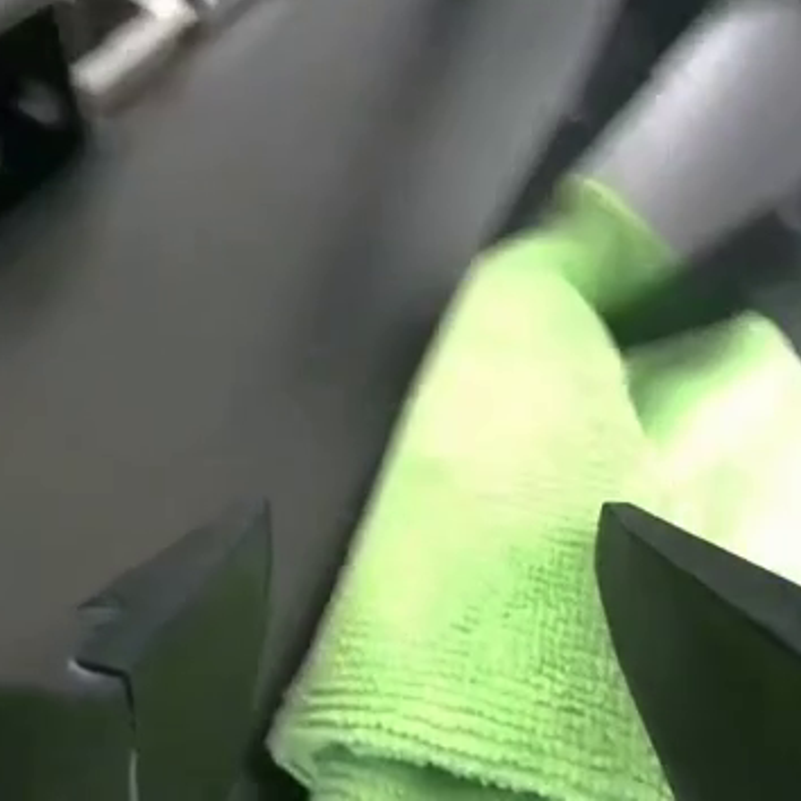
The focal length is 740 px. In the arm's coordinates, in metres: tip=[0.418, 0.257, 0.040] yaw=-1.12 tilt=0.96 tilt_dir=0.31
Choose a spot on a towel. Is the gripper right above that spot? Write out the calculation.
Towel: pixel (460, 700)
Going straight down, the gripper lands at: (412, 554)
Offset right in the image ≈ 0.006 m
Offset up in the image ≈ -0.023 m
Image right, in the arm's axes = (cos(yaw), sin(yaw)) = (cos(-1.12), sin(-1.12)) = (0.436, -0.900)
Image up, in the arm's axes = (-sin(yaw), cos(yaw)) = (0.900, 0.436)
Move = offset right × image right + offset up × image up = 0.006 × (0.436, -0.900) + (-0.023) × (0.900, 0.436) = (-0.018, -0.015) m
Target = tip + move = (0.418, 0.257) + (-0.018, -0.015) = (0.400, 0.242) m
Length of the move = √((-0.018)² + (-0.015)²) = 0.023 m
Lined up (within 0.02 m)? 0.023 ≥ 0.02, so no
